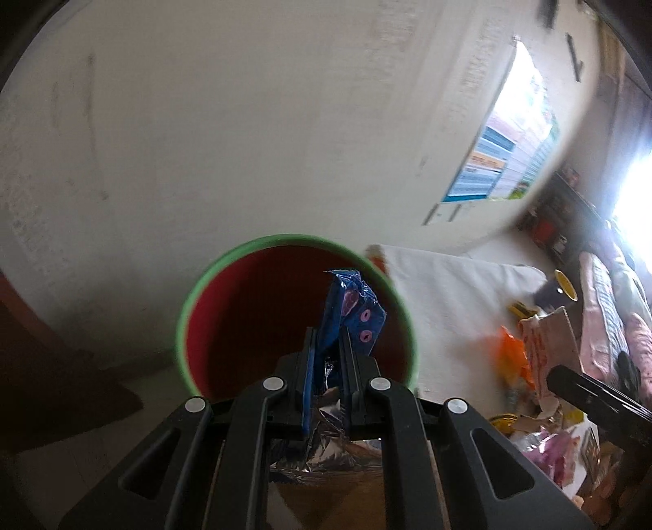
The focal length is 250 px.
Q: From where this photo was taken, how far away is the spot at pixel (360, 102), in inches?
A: 12.1 inches.
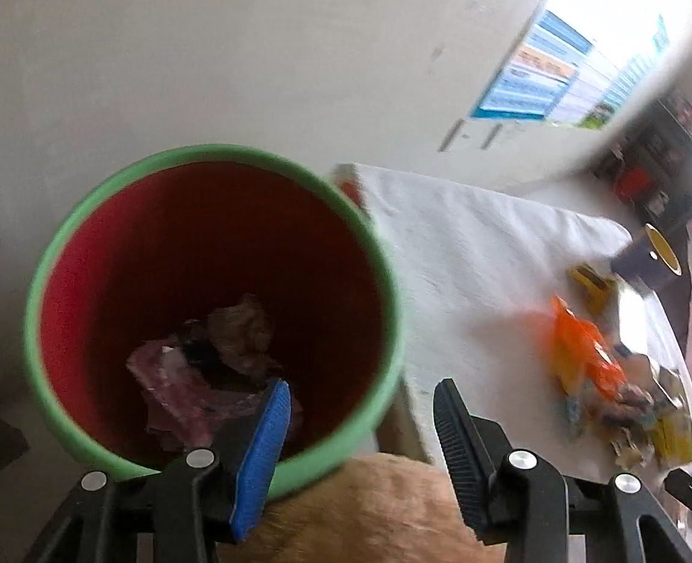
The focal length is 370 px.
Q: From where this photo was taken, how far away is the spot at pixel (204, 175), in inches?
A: 10.4 inches.
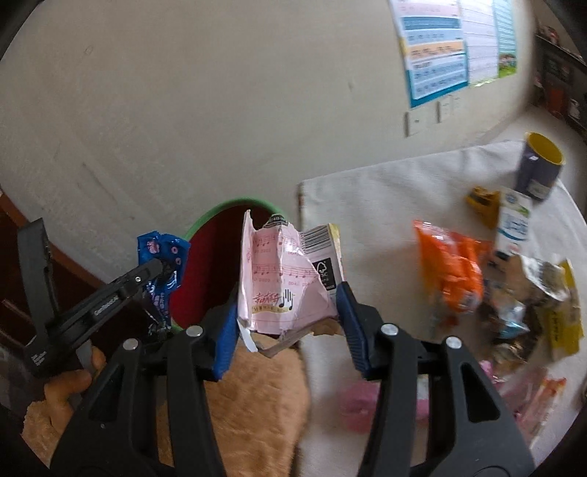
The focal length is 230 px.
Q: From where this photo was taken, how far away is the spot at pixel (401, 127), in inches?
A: 22.4 inches.
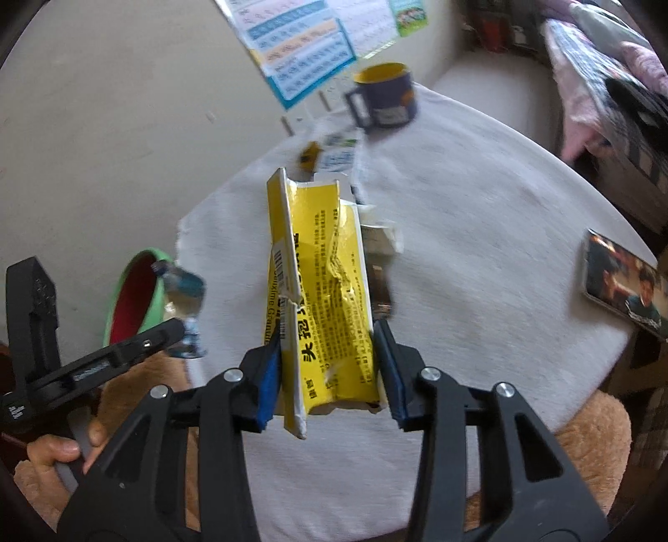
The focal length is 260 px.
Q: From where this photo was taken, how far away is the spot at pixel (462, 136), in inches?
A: 11.2 inches.
